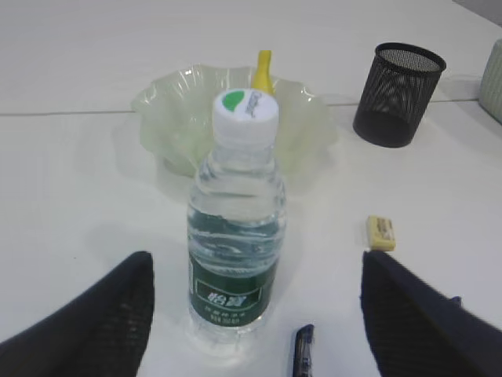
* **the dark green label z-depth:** 23cm
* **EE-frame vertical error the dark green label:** 8cm down
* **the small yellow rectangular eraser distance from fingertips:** 27cm
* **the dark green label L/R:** Left
